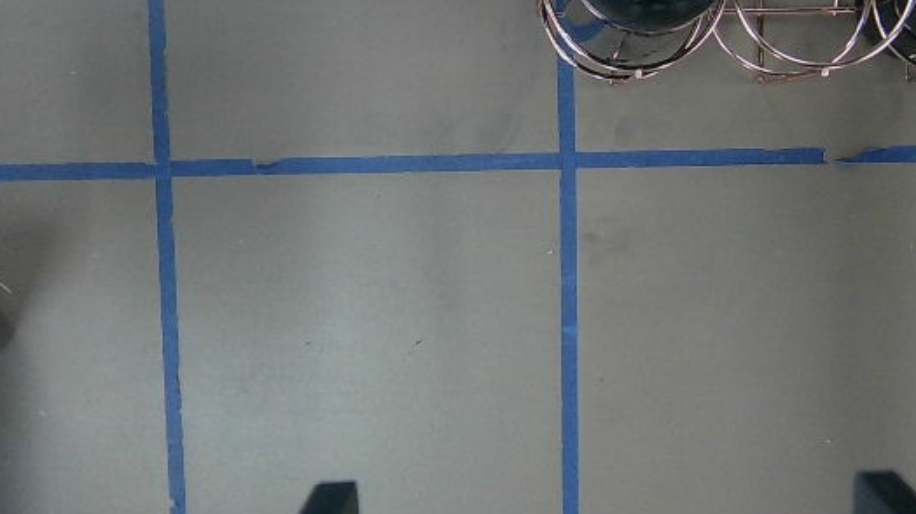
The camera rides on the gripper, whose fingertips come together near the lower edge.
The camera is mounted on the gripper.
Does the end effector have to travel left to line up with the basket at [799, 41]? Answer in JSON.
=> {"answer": false}
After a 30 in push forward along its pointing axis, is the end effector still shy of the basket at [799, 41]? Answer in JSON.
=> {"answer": false}
